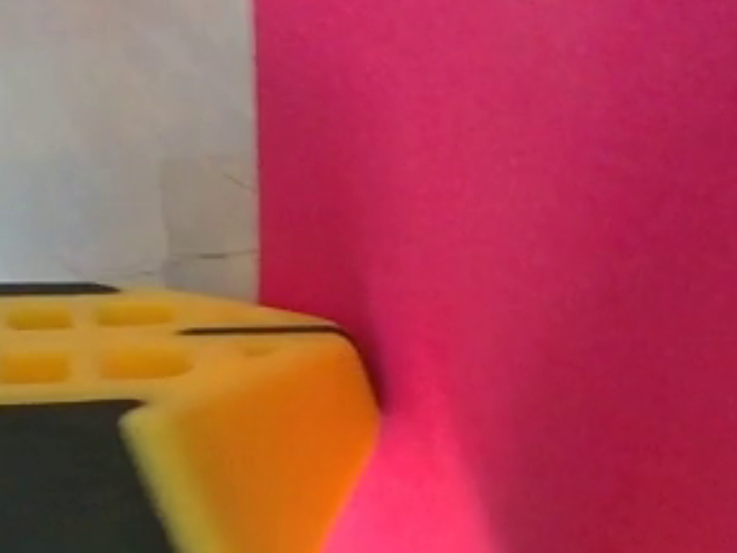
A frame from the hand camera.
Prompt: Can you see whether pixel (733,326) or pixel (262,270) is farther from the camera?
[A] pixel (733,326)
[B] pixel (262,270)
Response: B

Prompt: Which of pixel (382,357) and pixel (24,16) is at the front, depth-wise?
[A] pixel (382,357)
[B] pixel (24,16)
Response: A

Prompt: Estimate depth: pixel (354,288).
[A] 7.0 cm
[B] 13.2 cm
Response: B

